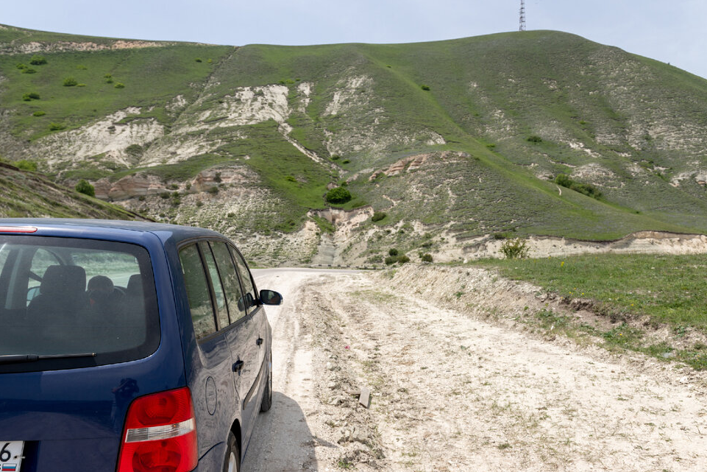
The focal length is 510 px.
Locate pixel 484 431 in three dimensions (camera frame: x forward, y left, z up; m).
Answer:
(5.74, -1.45, -2.18)

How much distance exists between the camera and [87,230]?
2396 millimetres

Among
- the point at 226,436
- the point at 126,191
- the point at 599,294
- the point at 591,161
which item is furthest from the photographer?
the point at 591,161

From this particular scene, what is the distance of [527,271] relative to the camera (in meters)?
14.7

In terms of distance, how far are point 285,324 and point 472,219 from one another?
39.4 metres

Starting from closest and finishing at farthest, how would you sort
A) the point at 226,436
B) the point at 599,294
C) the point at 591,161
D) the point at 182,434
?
1. the point at 182,434
2. the point at 226,436
3. the point at 599,294
4. the point at 591,161

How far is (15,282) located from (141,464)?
107cm

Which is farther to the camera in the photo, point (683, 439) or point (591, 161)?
point (591, 161)

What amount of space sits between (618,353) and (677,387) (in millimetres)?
1526

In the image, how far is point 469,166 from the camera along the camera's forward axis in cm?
5784

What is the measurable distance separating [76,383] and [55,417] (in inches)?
5.8

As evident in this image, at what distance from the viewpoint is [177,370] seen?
2.15 m

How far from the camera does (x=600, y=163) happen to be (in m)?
70.6

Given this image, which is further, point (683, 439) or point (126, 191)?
point (126, 191)

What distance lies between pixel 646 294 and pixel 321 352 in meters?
6.61

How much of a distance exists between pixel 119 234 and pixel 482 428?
15.8ft

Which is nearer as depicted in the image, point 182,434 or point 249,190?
point 182,434

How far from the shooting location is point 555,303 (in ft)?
36.9

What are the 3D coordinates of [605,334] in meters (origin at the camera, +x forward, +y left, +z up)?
(9.15, -4.37, -1.72)

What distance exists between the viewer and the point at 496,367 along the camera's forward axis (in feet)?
26.8

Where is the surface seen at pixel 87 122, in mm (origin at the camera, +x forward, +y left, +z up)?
(76415, 40861, 17376)

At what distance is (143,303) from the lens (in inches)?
88.8

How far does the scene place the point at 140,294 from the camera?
7.50ft
